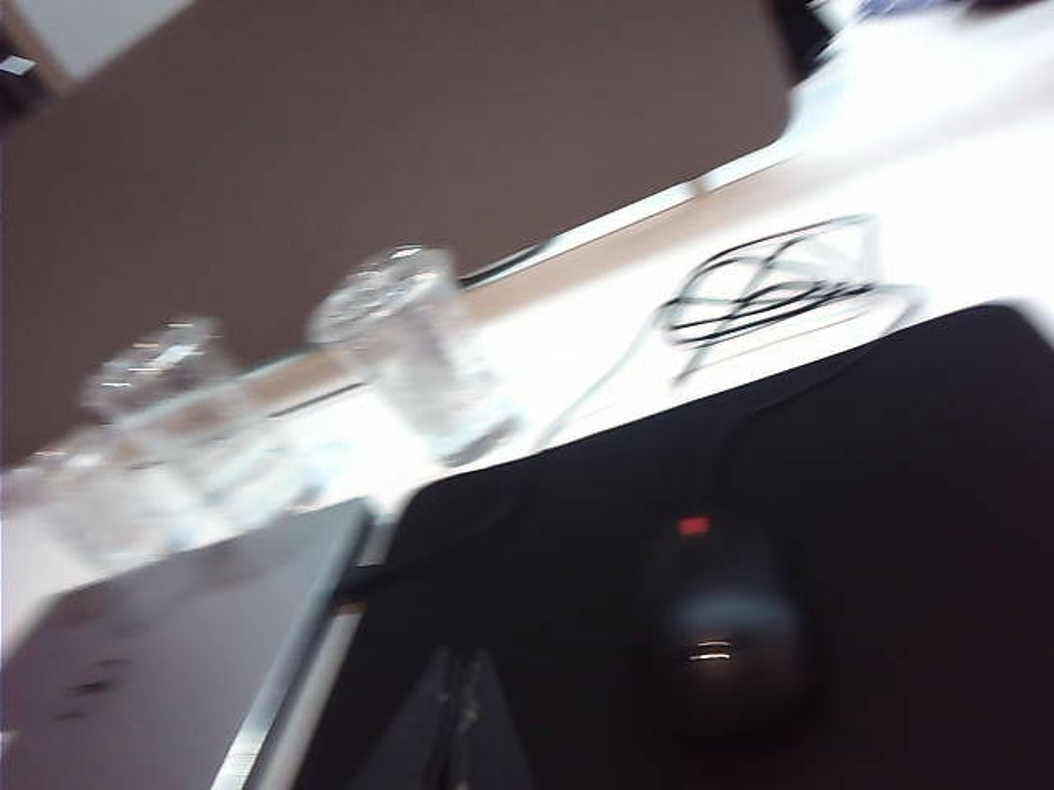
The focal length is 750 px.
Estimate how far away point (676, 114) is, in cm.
64.0
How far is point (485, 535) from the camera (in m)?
0.402
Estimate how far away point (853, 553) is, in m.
0.279
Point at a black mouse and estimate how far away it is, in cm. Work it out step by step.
Position in the image: (722, 621)
Edge pixels: (640, 637), (806, 612)
Span in the image = √((806 − 640)² + (637 − 612)²) = 168 px
True span ≈ 5.7 cm
Distance from the camera = focal length × true span ÷ span in the image = 750 × 5.7 ÷ 168 = 25.4 cm
